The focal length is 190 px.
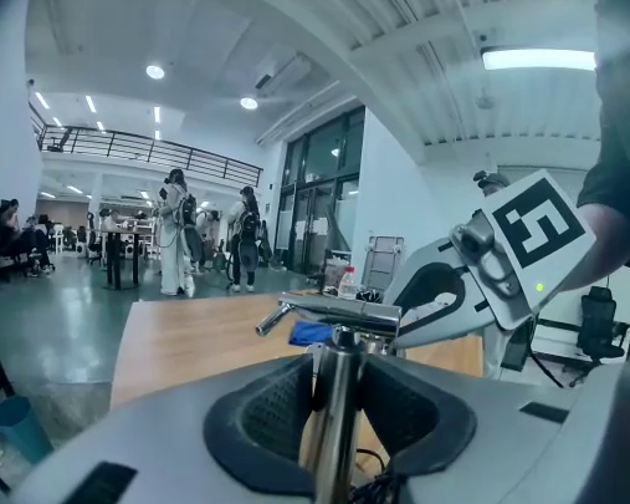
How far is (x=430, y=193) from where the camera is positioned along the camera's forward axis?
8.529ft

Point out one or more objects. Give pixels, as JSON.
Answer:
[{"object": "lamp pole", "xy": [333, 485]}]

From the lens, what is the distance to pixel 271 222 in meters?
5.955

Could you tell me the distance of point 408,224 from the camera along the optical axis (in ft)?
9.348

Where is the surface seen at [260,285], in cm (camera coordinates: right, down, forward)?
(-97.8, 58.8, 326.7)

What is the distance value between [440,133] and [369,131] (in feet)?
5.491

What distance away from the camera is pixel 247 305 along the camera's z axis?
0.800 meters

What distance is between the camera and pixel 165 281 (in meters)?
1.965

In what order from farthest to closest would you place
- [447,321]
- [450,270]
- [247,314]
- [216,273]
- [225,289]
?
1. [216,273]
2. [225,289]
3. [247,314]
4. [450,270]
5. [447,321]

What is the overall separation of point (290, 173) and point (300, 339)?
6.112 meters

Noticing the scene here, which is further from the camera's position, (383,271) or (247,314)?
(383,271)

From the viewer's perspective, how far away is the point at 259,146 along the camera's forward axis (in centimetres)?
608.3

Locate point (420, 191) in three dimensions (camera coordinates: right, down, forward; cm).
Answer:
(169.8, -102.6, 272.0)

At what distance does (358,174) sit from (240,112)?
458.4cm

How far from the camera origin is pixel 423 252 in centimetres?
17.6

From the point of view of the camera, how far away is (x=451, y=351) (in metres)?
0.470

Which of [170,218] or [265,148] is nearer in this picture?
[170,218]

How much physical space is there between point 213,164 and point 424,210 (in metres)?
6.035
